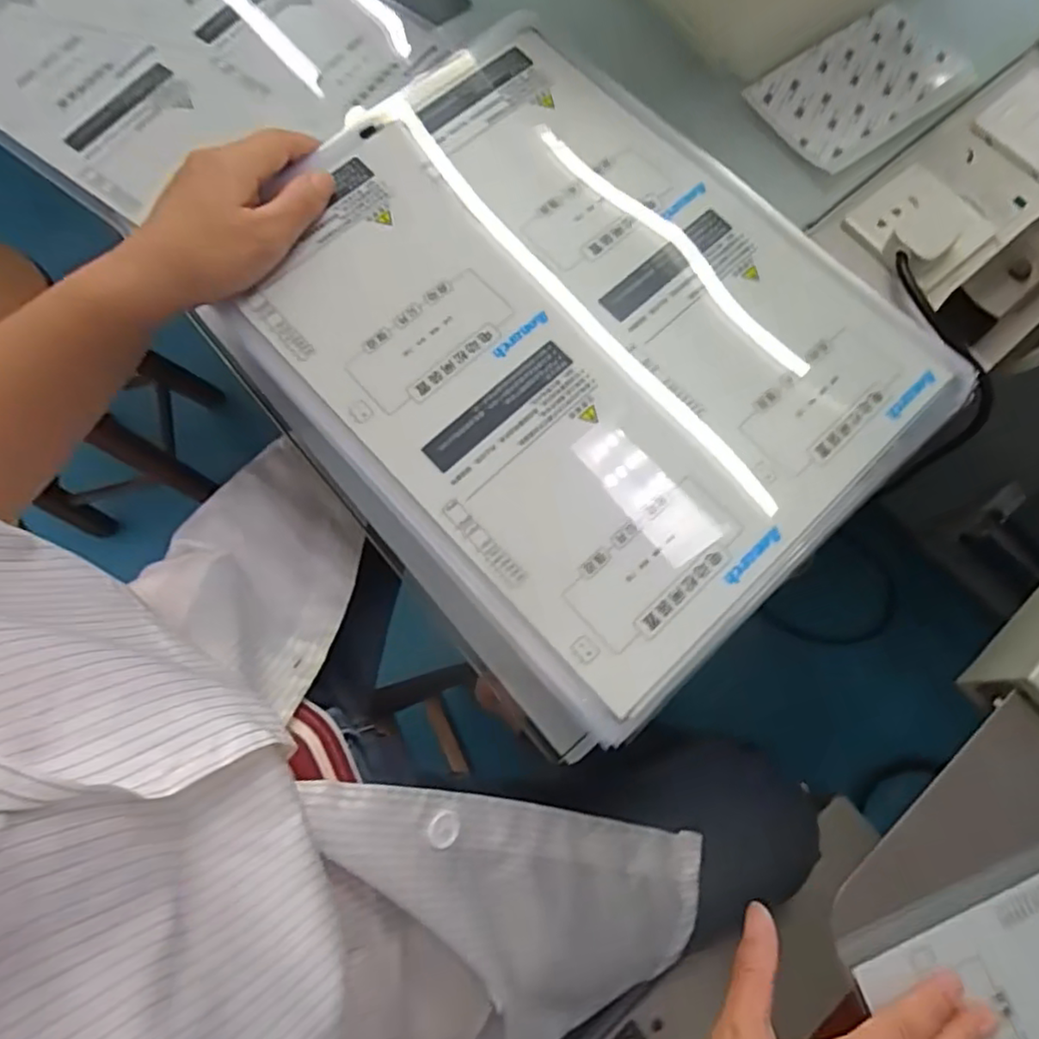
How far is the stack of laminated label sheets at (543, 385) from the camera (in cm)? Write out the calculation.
Edge pixels: (342, 130), (788, 581)
True span ≈ 37.2 cm
Apparent span = sqrt((788 - 342)^2 + (581 - 130)^2) = 634 px
Focal length ≈ 640 px
Distance = focal length * true span / apparent span = 640 * 37.2 / 634 = 37.6 cm
